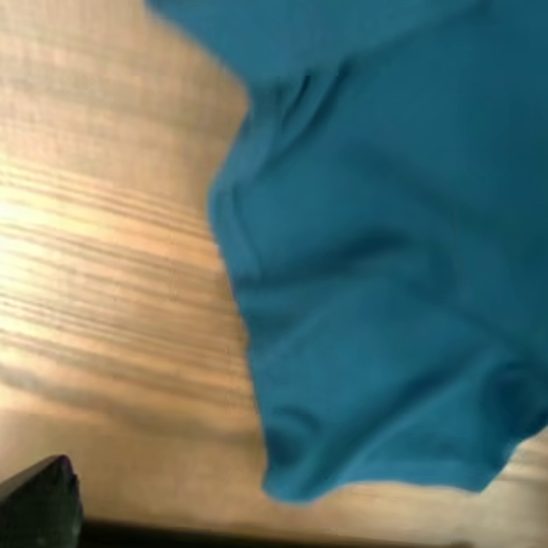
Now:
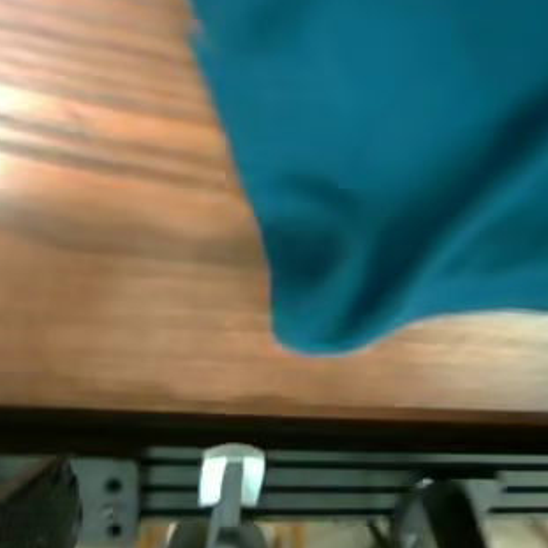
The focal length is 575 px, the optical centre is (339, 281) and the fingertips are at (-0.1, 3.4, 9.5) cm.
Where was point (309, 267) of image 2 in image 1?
[289, 453]
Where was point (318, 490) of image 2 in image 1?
out of view
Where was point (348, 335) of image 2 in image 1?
[308, 493]
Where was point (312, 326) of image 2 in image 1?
[288, 487]
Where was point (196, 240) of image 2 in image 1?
[227, 433]
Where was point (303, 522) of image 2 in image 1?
out of view
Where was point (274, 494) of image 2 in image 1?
out of view
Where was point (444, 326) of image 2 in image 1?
[365, 489]
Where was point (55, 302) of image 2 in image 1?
[136, 460]
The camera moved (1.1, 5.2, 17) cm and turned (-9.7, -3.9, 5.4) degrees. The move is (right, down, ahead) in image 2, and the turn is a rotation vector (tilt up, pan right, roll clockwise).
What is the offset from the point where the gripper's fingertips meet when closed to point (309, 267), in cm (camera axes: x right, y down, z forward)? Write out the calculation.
Same point in image 1: (289, 453)
Lens distortion: small
Corrected for the turn = (289, 453) rotated by (9.7, 3.9, -5.4) degrees = (341, 353)
Parallax in y = 353 − 267 = 86 px
Pixels from centre = 353 − 281 = 72 px
Depth = (focal length × move down − pixels from centre × move ahead) / parallax = (575 × 5.2 − 72 × 17) / 86 = (2990 − 1224) / 86 = 1766 / 86 = 20.5 cm
Right of the camera = (x − centre x) × depth / focal length = (309 − 339) × 20.5 / 575 = -1.1 cm
Down from the camera = (y − centre y) × depth / focal length = (267 − 281) × 20.5 / 575 = -0.5 cm
Offset = (right, down, depth) − fingertips = (-1.1, -0.5, 20.5) − (-0.1, 3.4, 9.5) = (-1.0, -3.9, 11.0) cm
Between the fingers? no
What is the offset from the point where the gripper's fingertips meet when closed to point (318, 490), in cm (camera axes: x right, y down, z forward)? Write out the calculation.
Same point in image 1: out of view, so can't triangulate
Depth by eye ≈ 27.0 cm
Right of the camera = (x − centre x) × depth / focal length = (318 − 339) × 27.0 / 575 = -1.0 cm
Down from the camera = (y − centre y) × depth / focal length = (490 − 281) × 27.0 / 575 = 9.8 cm
Offset = (right, down, depth) − fingertips = (-1.0, 9.8, 27.0) − (-0.1, 3.4, 9.5) = (-0.9, 6.4, 17.5) cm
Between the fingers? no
